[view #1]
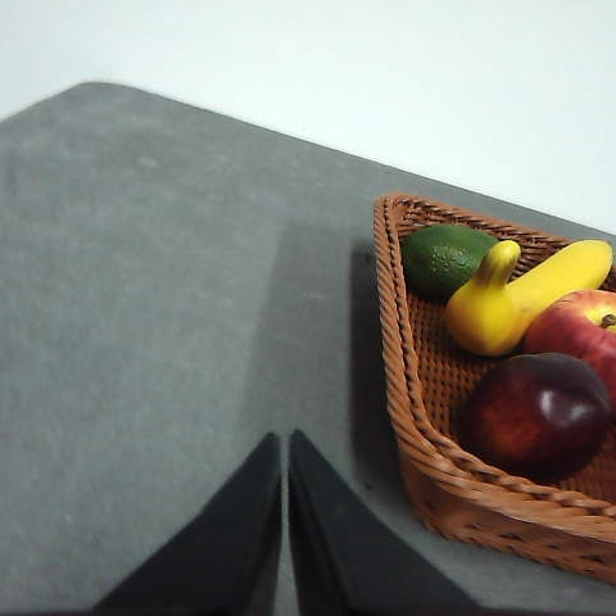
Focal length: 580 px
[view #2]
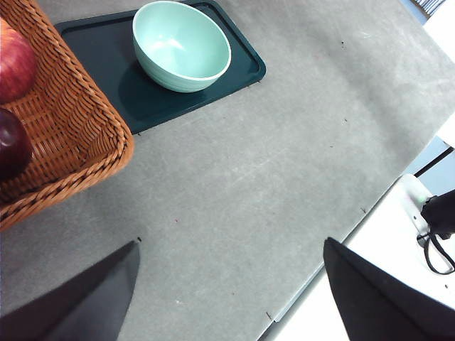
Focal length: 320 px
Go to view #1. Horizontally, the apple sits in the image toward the right.
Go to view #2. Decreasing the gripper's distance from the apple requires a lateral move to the left.
